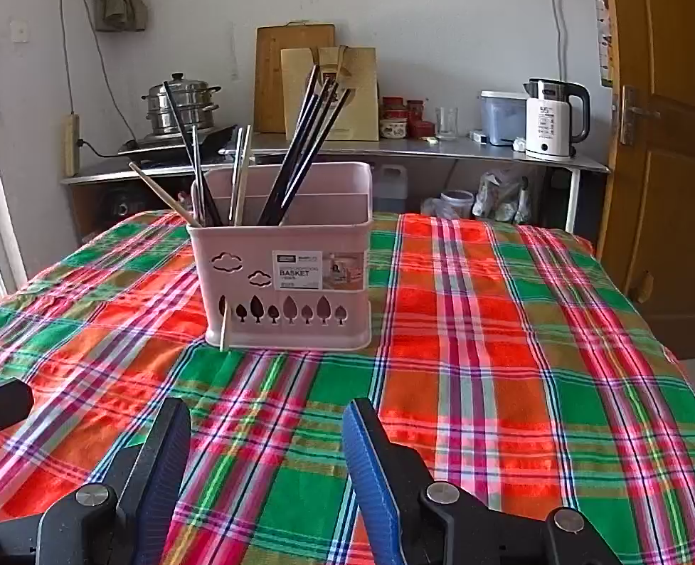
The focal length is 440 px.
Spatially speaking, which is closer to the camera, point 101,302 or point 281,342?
point 281,342

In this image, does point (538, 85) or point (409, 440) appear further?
point (538, 85)

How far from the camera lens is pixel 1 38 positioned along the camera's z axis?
3.040 ft

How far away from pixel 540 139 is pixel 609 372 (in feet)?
3.37

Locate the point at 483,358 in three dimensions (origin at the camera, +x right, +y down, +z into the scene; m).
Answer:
(0.115, 0.061, 0.350)

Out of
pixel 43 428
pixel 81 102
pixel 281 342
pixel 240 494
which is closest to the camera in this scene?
pixel 240 494

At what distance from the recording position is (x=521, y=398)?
0.993ft

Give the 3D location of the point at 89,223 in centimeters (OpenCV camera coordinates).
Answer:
(-99.4, -24.2, 148.5)

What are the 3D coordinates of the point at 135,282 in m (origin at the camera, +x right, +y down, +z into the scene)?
(-0.250, -0.001, 0.477)

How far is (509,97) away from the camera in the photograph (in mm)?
1308

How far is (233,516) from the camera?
0.706 feet

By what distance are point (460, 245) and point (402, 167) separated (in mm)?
1029

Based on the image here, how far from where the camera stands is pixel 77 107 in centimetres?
133.7

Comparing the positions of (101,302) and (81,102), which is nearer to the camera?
(101,302)

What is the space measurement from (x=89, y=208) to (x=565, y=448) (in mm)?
1715

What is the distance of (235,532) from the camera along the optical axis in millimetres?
205

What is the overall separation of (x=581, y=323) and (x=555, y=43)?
4.932 ft

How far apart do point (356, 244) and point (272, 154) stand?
3.363 ft

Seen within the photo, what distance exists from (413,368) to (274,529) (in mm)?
171

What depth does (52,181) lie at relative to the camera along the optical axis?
1.28 m

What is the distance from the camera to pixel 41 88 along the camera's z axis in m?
1.15

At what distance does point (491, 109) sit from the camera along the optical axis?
135.2 cm

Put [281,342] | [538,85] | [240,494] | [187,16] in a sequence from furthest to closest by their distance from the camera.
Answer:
[187,16] > [538,85] > [281,342] > [240,494]
